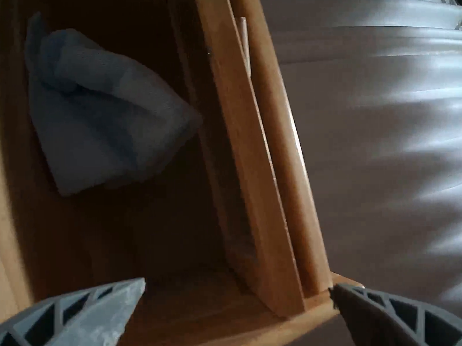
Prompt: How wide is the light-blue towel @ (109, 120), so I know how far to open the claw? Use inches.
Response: 4.3

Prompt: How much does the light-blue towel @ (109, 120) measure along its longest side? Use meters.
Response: 0.157

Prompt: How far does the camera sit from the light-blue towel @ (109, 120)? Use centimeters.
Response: 25.4

